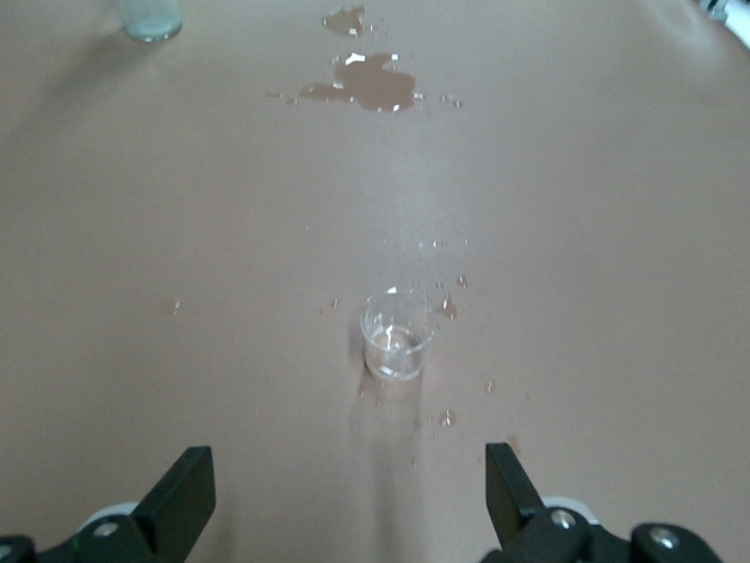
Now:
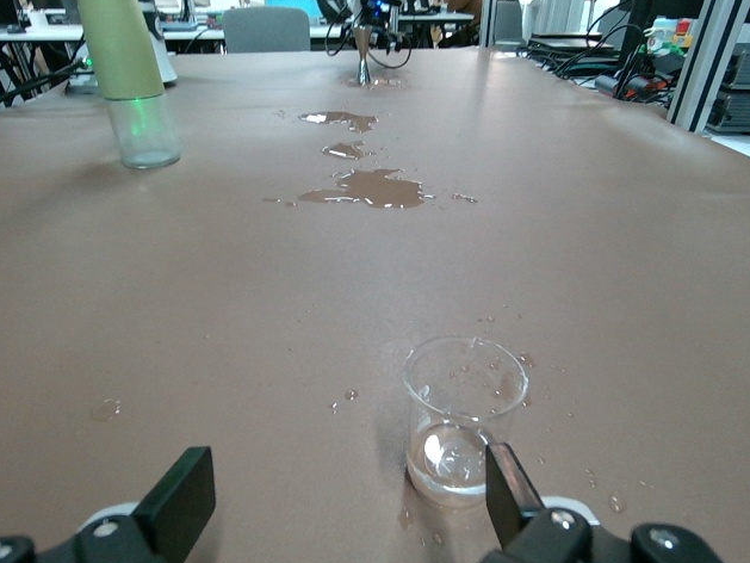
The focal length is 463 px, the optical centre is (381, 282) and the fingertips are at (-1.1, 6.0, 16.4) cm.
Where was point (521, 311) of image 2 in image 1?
[471, 238]
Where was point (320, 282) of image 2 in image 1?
[315, 198]
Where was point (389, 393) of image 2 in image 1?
[359, 304]
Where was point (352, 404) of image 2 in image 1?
[334, 311]
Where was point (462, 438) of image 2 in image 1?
[403, 341]
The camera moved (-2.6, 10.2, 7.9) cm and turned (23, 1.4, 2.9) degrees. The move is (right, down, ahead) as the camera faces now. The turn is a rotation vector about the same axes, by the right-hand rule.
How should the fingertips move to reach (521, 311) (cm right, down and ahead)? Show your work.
Same point in image 1: (471, 238)
Lens distortion: small
Without the rotation = (471, 238) rotated by (-23, -1.4, -2.9) degrees = (465, 424)
Disparity in y = 424 - 311 = 113 px
Pixels from centre = 424 - 282 = 142 px
Depth = (focal length * move down - pixels from centre * move ahead) / disparity = (463 * 10.2 - 142 * 7.9) / 113 = (4722.6 - 1121.8) / 113 = 3600.8 / 113 = 31.9 cm
Right of the camera = (x - centre x) * depth / focal length = (521 - 381) * 31.9 / 463 = 9.6 cm
Down from the camera = (y - centre y) * depth / focal length = (311 - 282) * 31.9 / 463 = 2.0 cm
From the fingertips = (right, down, depth) - fingertips = (9.6, 2.0, 31.9) - (-1.1, 6.0, 16.4) = (10.7, -4.0, 15.5) cm
If I closed now, would that point be between the fingertips? no
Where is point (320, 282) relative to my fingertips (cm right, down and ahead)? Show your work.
Same point in image 1: (315, 198)
Lens distortion: small
Without the rotation = (315, 198) rotated by (-23, -1.4, -2.9) degrees = (303, 390)
Disparity in y = 390 - 282 = 108 px
Pixels from centre = 390 - 282 = 108 px
Depth = (focal length * move down - pixels from centre * move ahead) / disparity = (463 * 10.2 - 108 * 7.9) / 108 = (4722.6 - 853.2) / 108 = 3869.4 / 108 = 35.8 cm
Right of the camera = (x - centre x) * depth / focal length = (320 - 381) * 35.8 / 463 = -4.7 cm
Down from the camera = (y - centre y) * depth / focal length = (282 - 282) * 35.8 / 463 = 0.0 cm
From the fingertips = (right, down, depth) - fingertips = (-4.7, 0.0, 35.8) - (-1.1, 6.0, 16.4) = (-3.6, -6.0, 19.4) cm
If I closed now, would that point be between the fingertips? no
